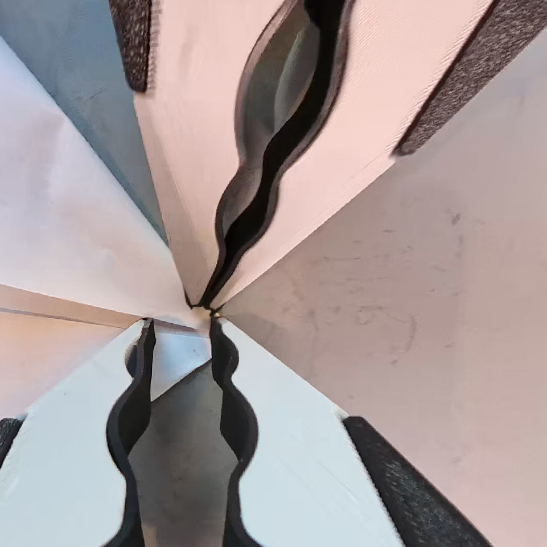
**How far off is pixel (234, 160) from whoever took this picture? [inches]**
Approx. 4.4 inches.

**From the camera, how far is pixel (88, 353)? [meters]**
Approx. 0.146 meters.

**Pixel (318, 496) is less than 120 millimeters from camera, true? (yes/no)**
Yes.

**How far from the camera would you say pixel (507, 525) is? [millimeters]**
Approx. 153 millimeters.

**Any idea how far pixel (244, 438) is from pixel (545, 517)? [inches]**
Approx. 4.7 inches.

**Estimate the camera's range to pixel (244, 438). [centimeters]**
Approx. 9.6 centimeters.

